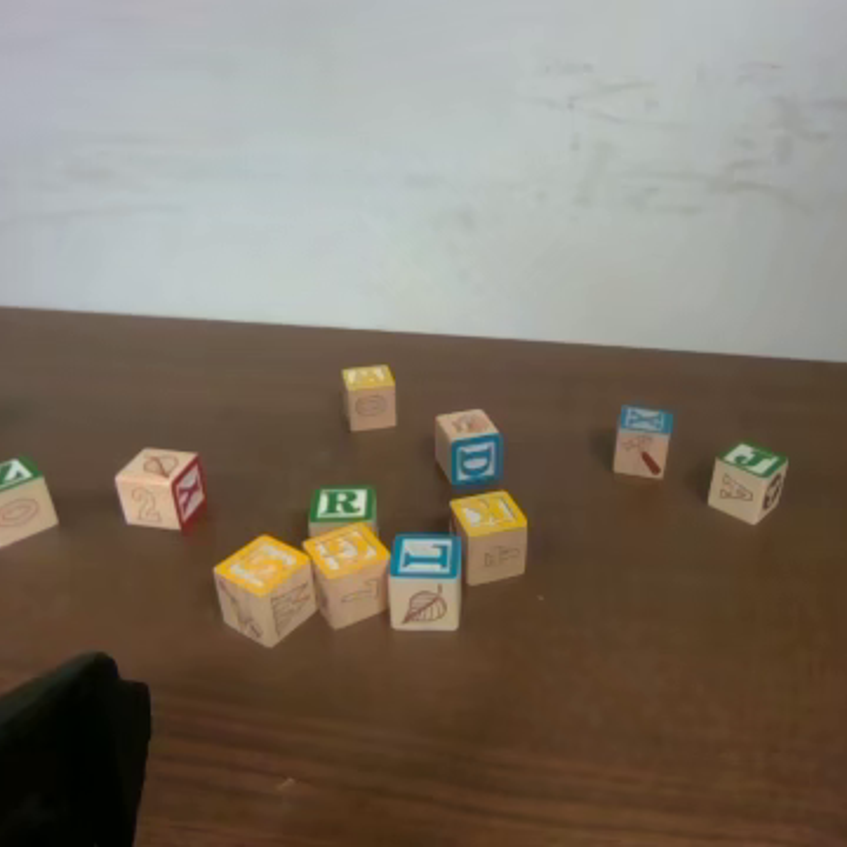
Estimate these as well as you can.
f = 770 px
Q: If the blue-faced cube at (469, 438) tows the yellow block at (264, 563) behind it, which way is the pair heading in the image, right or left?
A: right
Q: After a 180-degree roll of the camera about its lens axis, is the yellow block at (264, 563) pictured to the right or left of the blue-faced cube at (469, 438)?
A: right
